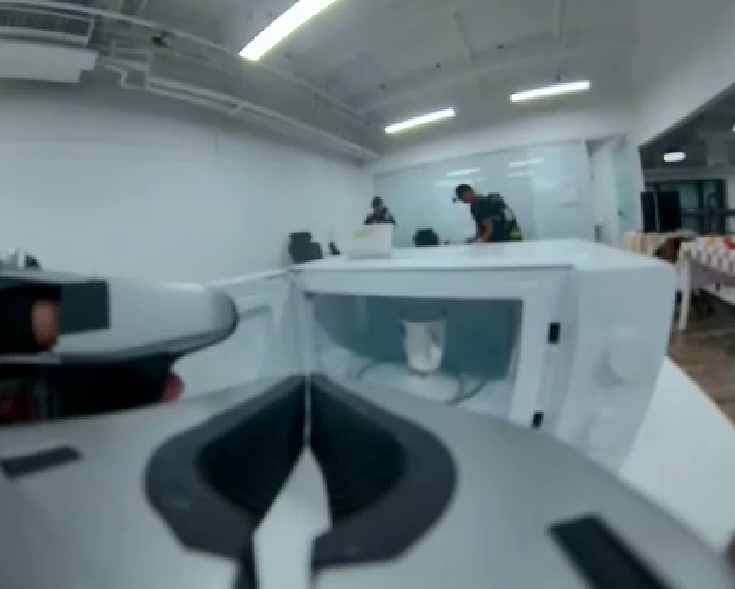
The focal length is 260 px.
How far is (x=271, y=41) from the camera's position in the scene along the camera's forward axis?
1448mm

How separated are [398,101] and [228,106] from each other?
3347mm

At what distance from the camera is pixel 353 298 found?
553 mm

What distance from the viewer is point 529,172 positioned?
4103mm

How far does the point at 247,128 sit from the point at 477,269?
13.322 feet

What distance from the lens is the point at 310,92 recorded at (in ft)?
11.008

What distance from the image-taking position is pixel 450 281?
0.272 metres

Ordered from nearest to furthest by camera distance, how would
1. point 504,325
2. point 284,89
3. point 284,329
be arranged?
point 284,329, point 504,325, point 284,89

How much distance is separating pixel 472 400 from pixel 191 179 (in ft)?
11.190

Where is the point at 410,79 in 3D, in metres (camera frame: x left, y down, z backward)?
(-0.954, -3.680, -3.635)

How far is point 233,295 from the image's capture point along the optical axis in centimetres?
27.3

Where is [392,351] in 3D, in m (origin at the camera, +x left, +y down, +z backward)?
(-0.052, 0.117, -0.541)

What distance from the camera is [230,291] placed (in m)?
0.269

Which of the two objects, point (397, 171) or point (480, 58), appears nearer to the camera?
point (480, 58)

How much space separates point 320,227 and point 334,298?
4.161 m

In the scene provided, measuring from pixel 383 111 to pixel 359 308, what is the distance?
5444mm

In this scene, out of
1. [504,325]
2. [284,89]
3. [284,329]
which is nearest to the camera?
[284,329]

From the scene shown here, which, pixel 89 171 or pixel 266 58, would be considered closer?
pixel 89 171

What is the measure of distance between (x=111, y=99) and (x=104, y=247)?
5.761 ft

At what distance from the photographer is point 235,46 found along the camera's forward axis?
207.6 cm

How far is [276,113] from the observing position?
9.175ft

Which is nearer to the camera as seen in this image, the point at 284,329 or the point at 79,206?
the point at 284,329

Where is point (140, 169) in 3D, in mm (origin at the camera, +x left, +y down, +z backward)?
(2456, -1331, -1890)
